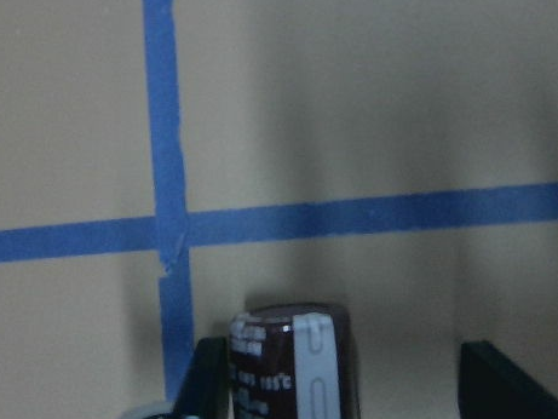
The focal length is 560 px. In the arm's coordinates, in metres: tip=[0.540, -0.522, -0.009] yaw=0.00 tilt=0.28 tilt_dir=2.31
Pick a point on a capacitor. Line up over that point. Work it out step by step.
Capacitor: pixel (291, 353)
Where the gripper would land: (341, 362)
Gap right in the image ≈ -0.006 m
Gap up in the image ≈ 0.012 m
Image right, in the arm's axes = (cos(yaw), sin(yaw)) = (cos(0.00), sin(0.00)) = (1.000, 0.000)
Image up, in the arm's axes = (-sin(yaw), cos(yaw)) = (0.000, 1.000)
Move = gap right × image right + gap up × image up = -0.006 × (1.000, 0.000) + 0.012 × (0.000, 1.000) = (-0.006, 0.012) m
New position = tip + move = (0.540, -0.522) + (-0.006, 0.012) = (0.534, -0.510) m
Length of the move = √((-0.006)² + 0.012²) = 0.013 m
Lined up to begin with (within 0.02 m)? 0.013 < 0.02, so yes
